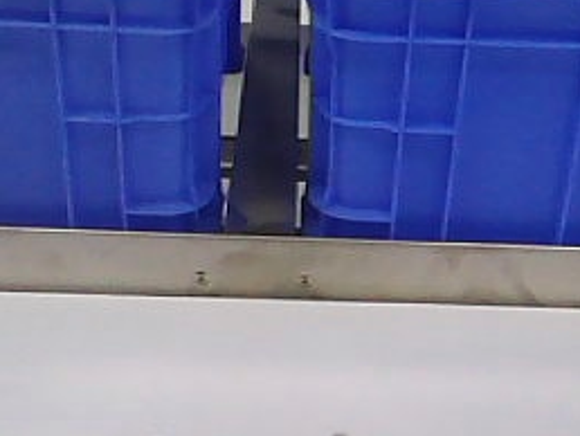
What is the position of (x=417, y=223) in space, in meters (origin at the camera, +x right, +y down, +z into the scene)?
(0.070, 0.003, 0.605)

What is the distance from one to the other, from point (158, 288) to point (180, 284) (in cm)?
1.3

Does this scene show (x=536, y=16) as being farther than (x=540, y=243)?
No

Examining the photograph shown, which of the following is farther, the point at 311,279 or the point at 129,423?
the point at 311,279

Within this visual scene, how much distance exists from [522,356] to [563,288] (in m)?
0.067

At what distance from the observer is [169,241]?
0.601 metres

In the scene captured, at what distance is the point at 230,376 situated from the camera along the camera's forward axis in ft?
1.748

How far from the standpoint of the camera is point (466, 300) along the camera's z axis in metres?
0.613

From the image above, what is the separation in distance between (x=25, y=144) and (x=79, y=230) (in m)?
0.055

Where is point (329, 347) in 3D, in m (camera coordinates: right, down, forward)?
(0.020, 0.066, 0.561)

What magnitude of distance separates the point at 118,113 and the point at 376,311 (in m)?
0.173

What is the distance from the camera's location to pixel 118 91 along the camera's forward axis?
1.857 ft

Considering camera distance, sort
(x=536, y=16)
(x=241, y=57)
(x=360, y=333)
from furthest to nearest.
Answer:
(x=241, y=57) → (x=360, y=333) → (x=536, y=16)

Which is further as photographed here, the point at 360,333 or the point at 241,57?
the point at 241,57

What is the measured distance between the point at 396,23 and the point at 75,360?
22.8 cm

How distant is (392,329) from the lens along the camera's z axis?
0.580 m

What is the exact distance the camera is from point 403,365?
546mm

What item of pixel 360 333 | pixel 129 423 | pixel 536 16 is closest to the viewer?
pixel 129 423

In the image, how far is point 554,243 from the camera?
608 mm

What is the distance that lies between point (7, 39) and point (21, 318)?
14.3cm

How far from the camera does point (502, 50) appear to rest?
54.9cm

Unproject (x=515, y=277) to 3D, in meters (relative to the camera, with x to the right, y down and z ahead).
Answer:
(0.124, 0.033, 0.606)

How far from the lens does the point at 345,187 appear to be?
0.597m
